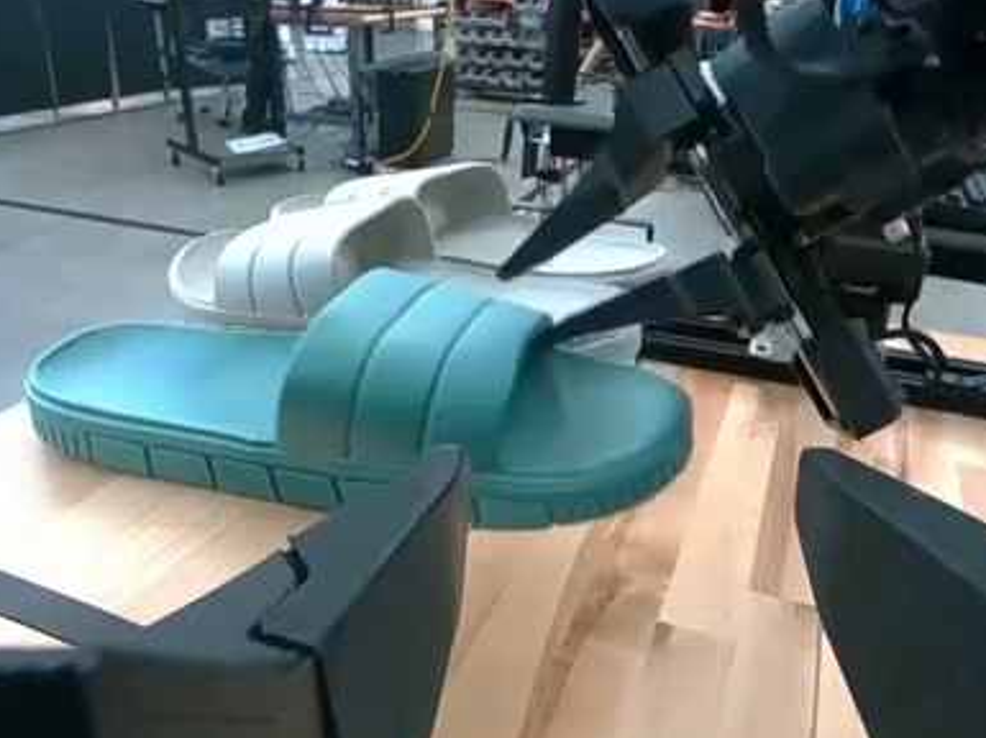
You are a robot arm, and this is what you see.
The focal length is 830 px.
Could a small leftward step, from the camera's view, help line the gripper up with the light grey slide at (254, 278)?
[a] no [b] yes

[b]

To come at the teal slide at (277, 416) from its side facing the gripper, should you approach it from its right or left, in the camera's view?
[a] left [b] right

[b]

Looking from the bottom of the picture upward, is the teal slide at (277, 416) seen later than the light grey slide at (254, 278)?
[a] no [b] yes

[a]

With x increasing rightward, is the step dx from the image centre to the teal slide at (277, 416) positive?
[a] yes [b] no

[b]

